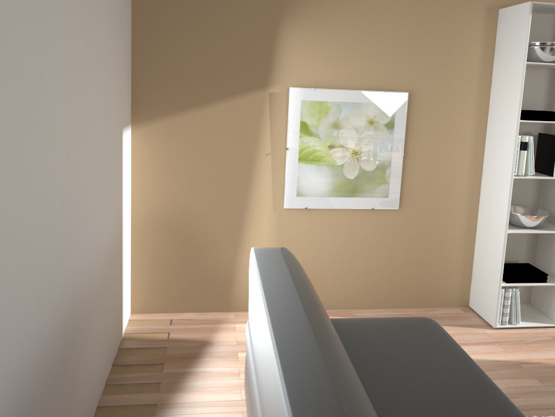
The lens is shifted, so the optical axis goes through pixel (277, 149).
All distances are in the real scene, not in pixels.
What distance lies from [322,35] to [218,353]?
208cm

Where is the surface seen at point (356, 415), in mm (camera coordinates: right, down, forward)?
(184, 614, 1104)

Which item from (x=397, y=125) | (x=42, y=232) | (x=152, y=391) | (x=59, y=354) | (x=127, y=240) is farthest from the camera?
(x=397, y=125)

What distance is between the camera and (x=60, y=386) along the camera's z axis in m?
1.73

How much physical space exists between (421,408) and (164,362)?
61.4 inches

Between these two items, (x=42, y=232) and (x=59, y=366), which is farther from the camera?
(x=59, y=366)

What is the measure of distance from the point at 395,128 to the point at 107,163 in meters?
1.88

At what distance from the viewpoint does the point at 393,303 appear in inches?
136

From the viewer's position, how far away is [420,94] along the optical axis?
10.7 ft

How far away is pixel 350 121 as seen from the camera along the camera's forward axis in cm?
320

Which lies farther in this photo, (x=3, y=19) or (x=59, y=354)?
(x=59, y=354)

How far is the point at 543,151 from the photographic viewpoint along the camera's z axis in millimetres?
3258

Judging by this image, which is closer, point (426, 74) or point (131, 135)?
point (131, 135)

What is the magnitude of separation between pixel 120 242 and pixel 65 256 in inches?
42.3

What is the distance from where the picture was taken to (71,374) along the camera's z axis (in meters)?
1.87

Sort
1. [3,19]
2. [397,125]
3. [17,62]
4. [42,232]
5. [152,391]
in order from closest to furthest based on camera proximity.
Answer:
[3,19] < [17,62] < [42,232] < [152,391] < [397,125]

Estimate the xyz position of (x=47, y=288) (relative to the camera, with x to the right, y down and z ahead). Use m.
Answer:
(-0.75, 0.45, 1.56)

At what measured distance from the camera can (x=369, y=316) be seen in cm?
334

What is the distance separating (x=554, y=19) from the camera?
10.9 feet

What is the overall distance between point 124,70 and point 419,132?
1980 millimetres

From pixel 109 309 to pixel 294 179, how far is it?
138cm

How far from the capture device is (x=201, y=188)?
3170 mm

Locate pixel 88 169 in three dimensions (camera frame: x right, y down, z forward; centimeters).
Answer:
(-81, 8, 203)
